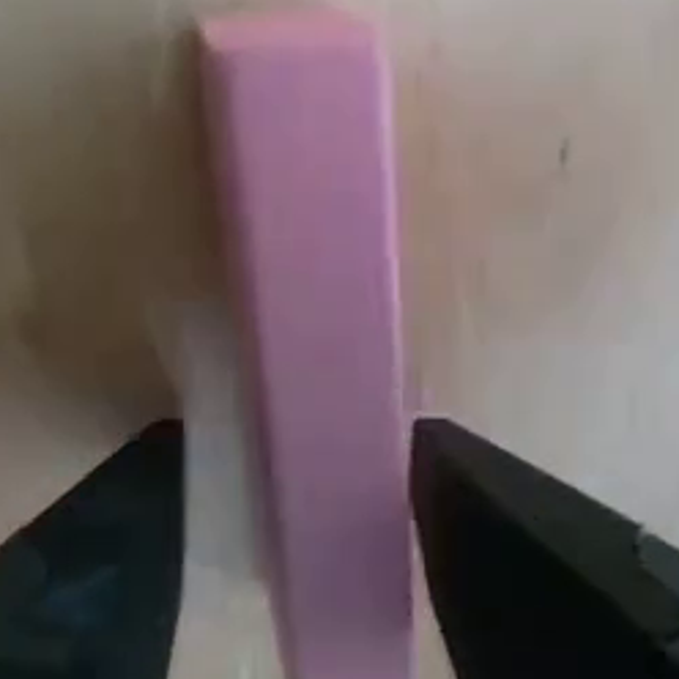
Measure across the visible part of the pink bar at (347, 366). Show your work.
Real size ≈ 1.5 cm
Endpoints: (249, 376), (401, 361)
Size in pixels = √((401 - 249)² + (376 - 361)²) = 153 px
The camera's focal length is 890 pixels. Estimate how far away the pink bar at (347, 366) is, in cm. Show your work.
Depth = focal length × real size / size in pixels = 890 × 1.5 / 153 = 8.7 cm
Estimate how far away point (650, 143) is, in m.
0.097
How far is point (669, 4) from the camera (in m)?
0.092
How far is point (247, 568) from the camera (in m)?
0.116
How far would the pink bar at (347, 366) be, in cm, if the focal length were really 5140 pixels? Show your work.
Depth = focal length × real size / size in pixels = 5140 × 1.5 / 153 = 50.4 cm
